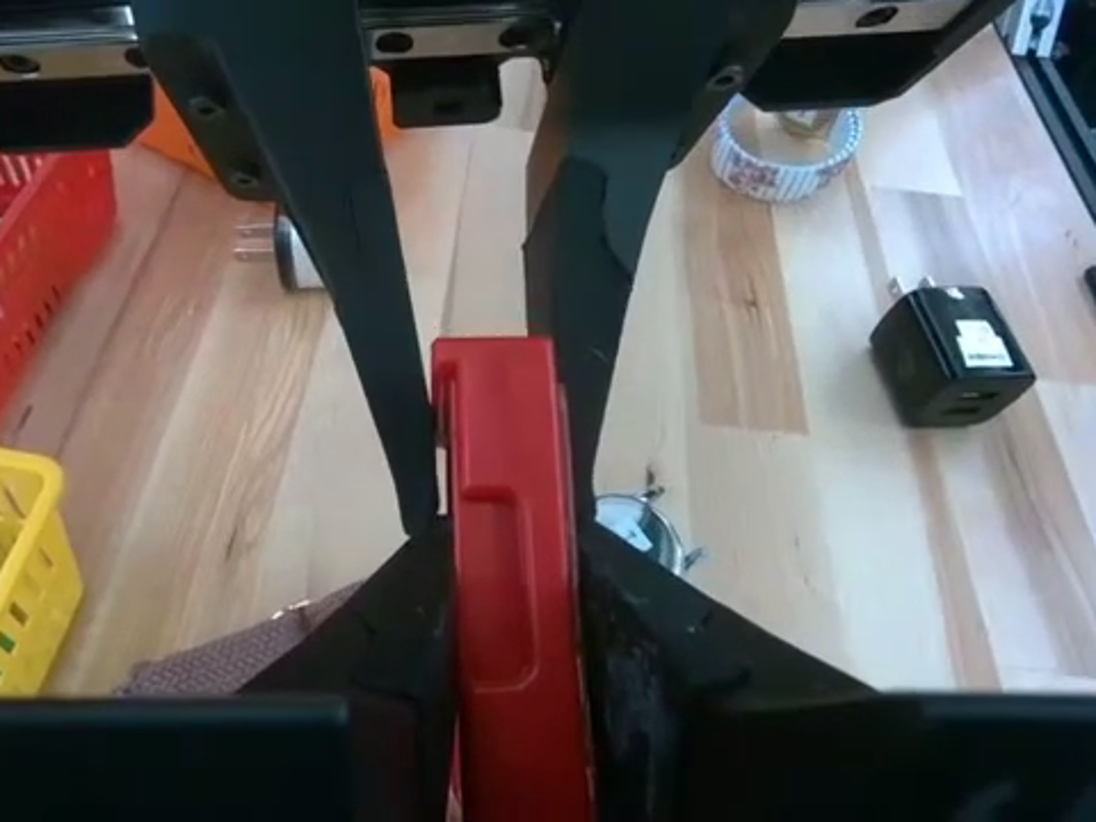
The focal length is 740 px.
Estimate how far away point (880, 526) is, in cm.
23.8
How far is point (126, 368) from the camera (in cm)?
26.5
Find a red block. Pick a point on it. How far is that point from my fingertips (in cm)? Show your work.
Where the fingertips would meet: at (509, 548), depth ≈ 11.0 cm
Red block: at (501, 526), depth ≈ 8.5 cm
Forward = object depth - fingertip depth = 8.5 - 11.0 = -2.5 cm
Right of the fingertips ≈ -0.3 cm
Down from the fingertips ≈ -0.7 cm
Total distance = √(forward² + right² + down²) = √((-2.5)² + (-0.3)² + (-0.7)²) = 2.6 cm
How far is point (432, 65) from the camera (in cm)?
13.1
